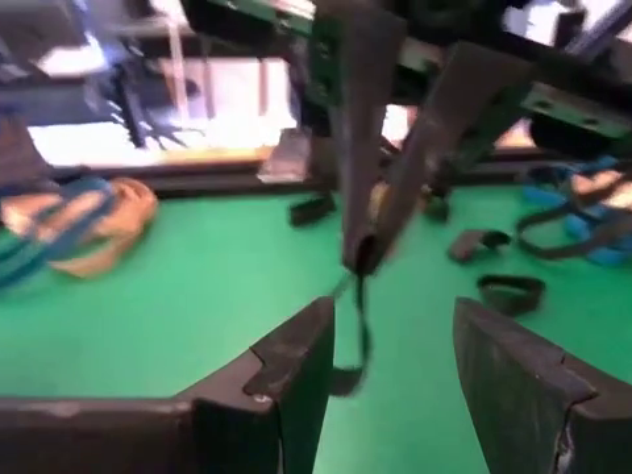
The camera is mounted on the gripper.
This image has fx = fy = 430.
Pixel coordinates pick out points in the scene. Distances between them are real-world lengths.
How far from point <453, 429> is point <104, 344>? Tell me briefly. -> The Euclidean distance from point <104, 344> to point <453, 429> measures 0.247 meters.
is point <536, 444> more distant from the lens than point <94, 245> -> no
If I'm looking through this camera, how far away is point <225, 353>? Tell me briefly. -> Looking through the camera, point <225, 353> is about 0.301 meters away.
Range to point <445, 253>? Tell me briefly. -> The camera sees point <445, 253> at a depth of 0.371 meters.
